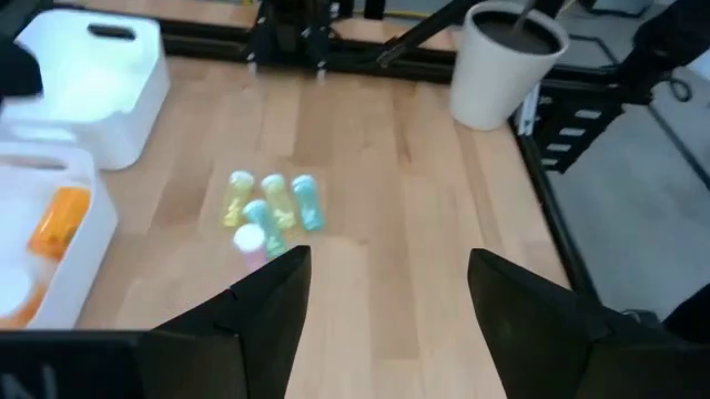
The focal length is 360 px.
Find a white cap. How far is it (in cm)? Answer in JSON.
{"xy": [250, 237], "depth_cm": 32.4}
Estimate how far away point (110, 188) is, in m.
0.401
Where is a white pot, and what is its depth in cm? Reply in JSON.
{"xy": [499, 72], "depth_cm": 46.1}
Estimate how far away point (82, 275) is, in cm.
31.5
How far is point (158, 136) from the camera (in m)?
0.455
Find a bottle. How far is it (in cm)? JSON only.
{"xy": [304, 186], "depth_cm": 41.3}
